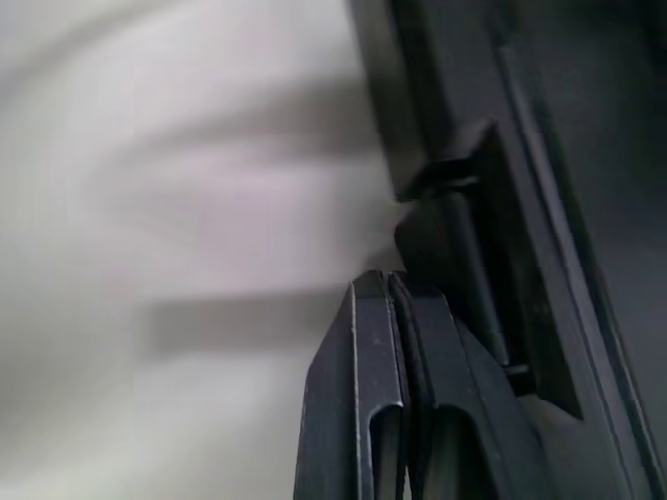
- Is the surface at (x=262, y=288) more in the foreground than the surface at (x=472, y=101)? Answer yes or no.
- no
- Could you tell me how far apart the surface at (x=560, y=183) and the surface at (x=472, y=101) really are (mm)? No need to be exact. Tell me briefly.
- My estimate is 21 millimetres.
- the surface at (x=525, y=198) further than 200 millimetres from cam
Answer yes or no.
- no
- For the log: distance between the surface at (x=325, y=64) and the surface at (x=423, y=102) (mm)? No need to be exact. Tell me briefly.
- ~47 millimetres
- How far off is the surface at (x=423, y=102) from whoever took this picture (mm)? No need to be exact. Tell me briefly.
- The camera is 73 millimetres from the surface at (x=423, y=102).
- Estimate depth: the surface at (x=560, y=183). (Unit: mm) No need to be exact. Tell me briefly.
- Close to 71 millimetres.
- Depth to the surface at (x=504, y=40), please. (Unit: mm) No need to be exact. Tell me briefly.
- About 74 millimetres from the camera.
- How much distance separates the camera from the surface at (x=325, y=64) (mm)? No need to be exact. Tell me briefly.
- Somewhere near 110 millimetres.
